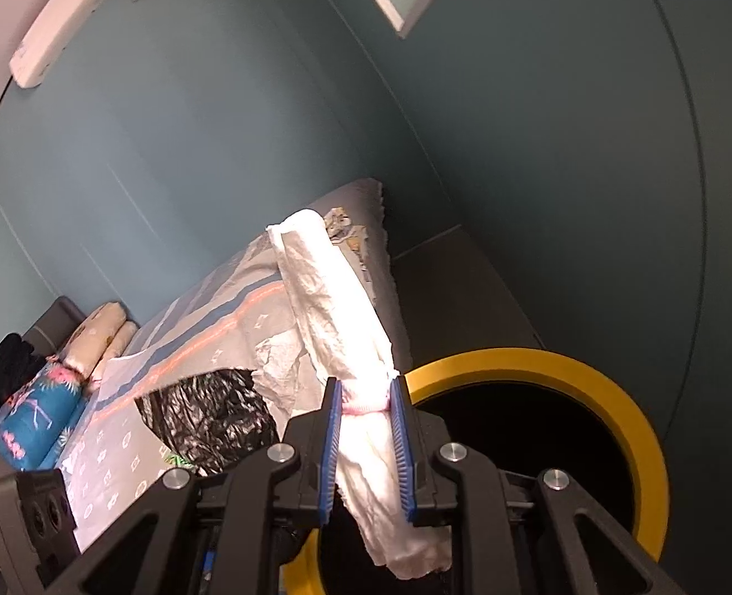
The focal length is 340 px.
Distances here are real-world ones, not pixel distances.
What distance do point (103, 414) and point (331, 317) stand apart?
126.0 cm

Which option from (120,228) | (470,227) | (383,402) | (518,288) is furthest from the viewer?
(120,228)

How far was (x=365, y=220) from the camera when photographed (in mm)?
1117

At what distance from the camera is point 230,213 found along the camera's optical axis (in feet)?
5.48

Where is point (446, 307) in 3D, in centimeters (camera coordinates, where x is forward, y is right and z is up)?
(126.4, 30.3, -3.6)

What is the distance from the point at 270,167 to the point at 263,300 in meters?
1.06

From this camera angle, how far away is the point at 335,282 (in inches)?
5.09

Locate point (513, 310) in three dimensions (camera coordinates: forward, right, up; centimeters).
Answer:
(104.6, 48.4, -4.2)

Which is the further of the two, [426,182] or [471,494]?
[426,182]

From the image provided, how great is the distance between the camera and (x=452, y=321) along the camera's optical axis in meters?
1.19

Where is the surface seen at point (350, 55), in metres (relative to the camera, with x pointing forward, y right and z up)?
(1.273, -0.071, 1.103)

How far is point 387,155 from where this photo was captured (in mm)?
1533

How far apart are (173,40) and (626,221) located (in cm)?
194.6

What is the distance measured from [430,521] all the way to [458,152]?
2.956 ft

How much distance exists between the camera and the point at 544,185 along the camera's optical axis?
1.269 ft

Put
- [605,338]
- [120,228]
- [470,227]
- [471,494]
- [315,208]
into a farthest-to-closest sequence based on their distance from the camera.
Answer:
1. [120,228]
2. [315,208]
3. [470,227]
4. [605,338]
5. [471,494]

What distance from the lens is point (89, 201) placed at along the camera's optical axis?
1.55m

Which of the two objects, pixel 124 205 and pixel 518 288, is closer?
pixel 518 288

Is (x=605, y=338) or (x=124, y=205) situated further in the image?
(x=124, y=205)

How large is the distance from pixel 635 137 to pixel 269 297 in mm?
717

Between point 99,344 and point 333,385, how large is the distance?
2.17 metres

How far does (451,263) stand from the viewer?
1468 mm

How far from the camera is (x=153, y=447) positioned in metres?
0.60
